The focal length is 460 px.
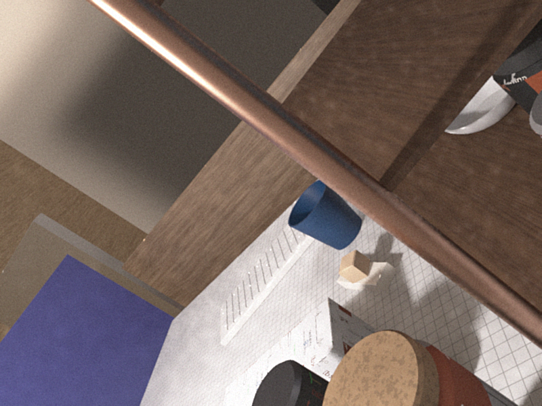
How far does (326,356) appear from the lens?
44.4 centimetres

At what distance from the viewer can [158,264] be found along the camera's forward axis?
1.295 m

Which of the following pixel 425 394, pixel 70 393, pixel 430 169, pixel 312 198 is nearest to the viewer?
pixel 425 394

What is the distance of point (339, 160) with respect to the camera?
0.720ft

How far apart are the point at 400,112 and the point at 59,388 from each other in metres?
0.993

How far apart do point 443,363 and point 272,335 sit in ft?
1.660

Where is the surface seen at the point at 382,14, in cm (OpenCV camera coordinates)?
(11.1, -18.8, 46.1)

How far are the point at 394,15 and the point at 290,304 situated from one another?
0.466m

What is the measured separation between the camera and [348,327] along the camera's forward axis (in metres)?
0.486

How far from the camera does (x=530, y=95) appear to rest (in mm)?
367

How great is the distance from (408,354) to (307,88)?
0.380 m

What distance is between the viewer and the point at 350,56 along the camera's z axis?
1.529ft

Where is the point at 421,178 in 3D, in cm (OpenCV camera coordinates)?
(20.4, -3.4, 62.7)

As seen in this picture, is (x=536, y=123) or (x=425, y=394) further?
(x=536, y=123)

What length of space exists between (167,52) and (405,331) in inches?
15.36

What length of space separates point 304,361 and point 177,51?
1.180ft

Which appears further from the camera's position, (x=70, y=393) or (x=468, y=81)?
(x=70, y=393)

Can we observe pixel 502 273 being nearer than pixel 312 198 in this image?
Yes

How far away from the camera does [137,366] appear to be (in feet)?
3.717

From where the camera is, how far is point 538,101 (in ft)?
1.017

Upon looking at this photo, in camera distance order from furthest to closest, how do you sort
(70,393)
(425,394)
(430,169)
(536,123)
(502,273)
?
1. (70,393)
2. (430,169)
3. (502,273)
4. (536,123)
5. (425,394)

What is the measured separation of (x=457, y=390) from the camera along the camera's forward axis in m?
0.232

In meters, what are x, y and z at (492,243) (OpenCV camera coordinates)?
(0.213, 0.039, 0.443)
